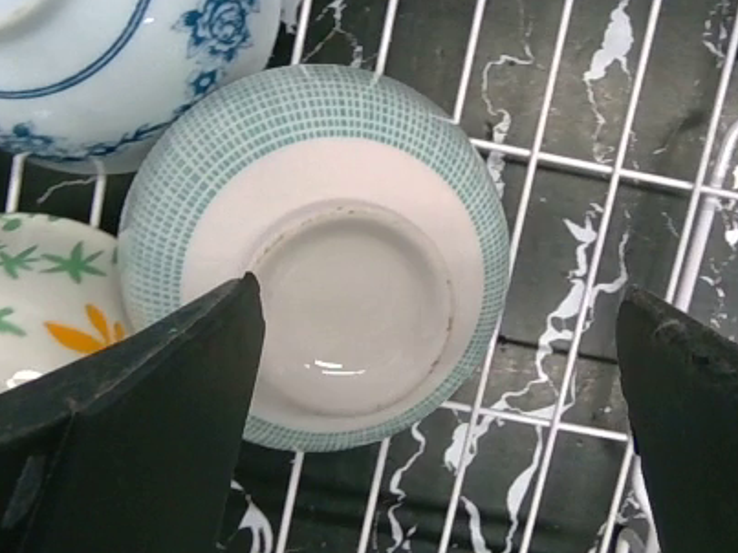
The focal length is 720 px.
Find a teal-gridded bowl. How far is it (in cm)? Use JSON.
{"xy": [321, 180], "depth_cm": 16.4}
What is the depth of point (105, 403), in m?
0.083
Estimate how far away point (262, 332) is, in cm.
15.0
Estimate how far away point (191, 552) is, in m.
0.109
